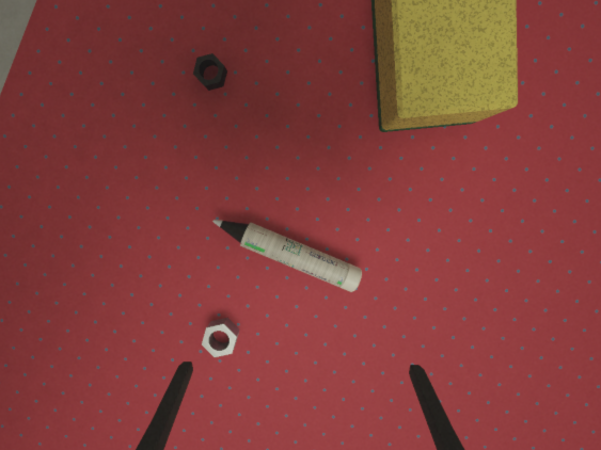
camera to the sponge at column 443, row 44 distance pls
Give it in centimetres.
~14.3 cm
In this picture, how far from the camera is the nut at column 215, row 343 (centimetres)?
~19.5 cm
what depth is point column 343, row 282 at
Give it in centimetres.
~18.0 cm
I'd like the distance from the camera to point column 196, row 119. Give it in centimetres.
~18.4 cm
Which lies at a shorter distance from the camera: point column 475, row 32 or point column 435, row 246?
Point column 475, row 32
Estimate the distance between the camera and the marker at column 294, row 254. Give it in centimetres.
~17.8 cm
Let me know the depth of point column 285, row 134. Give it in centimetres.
~18.5 cm
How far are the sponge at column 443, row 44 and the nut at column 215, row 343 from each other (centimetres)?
~20.5 cm
